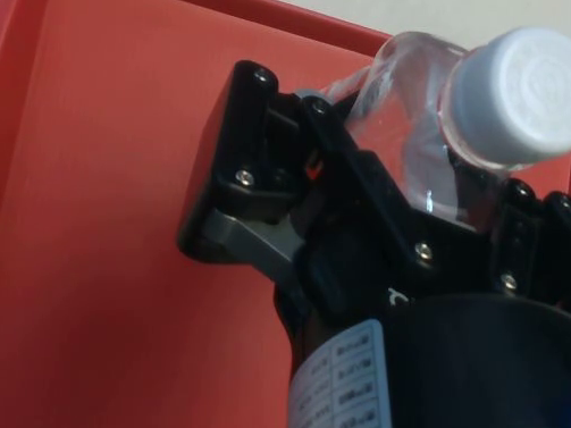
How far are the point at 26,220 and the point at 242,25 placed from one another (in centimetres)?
15.2

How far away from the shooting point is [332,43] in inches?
15.52

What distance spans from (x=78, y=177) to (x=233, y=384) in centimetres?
13.1

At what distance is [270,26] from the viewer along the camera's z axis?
0.384 m

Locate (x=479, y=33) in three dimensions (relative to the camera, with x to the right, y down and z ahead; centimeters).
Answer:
(12.1, -11.2, 42.6)

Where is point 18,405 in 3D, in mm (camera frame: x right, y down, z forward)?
(-124, 89, 329)

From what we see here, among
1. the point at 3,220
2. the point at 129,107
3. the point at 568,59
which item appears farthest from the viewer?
the point at 129,107

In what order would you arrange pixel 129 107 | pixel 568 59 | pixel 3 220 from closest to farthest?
1. pixel 568 59
2. pixel 3 220
3. pixel 129 107

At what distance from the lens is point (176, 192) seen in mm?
361

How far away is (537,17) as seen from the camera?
44.1 cm

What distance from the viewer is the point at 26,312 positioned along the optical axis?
0.334 metres

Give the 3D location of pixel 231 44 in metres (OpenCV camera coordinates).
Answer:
(-0.030, -0.092, 0.377)

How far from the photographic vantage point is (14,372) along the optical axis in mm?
330

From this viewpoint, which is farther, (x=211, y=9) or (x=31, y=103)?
(x=211, y=9)

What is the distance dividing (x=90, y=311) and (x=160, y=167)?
8.0cm

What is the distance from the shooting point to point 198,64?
0.371 metres

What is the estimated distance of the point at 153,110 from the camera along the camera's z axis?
1.185 feet

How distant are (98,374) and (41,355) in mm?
28

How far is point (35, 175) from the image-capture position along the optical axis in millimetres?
340

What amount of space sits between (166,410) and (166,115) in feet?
0.494

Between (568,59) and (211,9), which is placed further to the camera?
(211,9)

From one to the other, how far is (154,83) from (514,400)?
0.292 metres

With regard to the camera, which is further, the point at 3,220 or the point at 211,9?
the point at 211,9
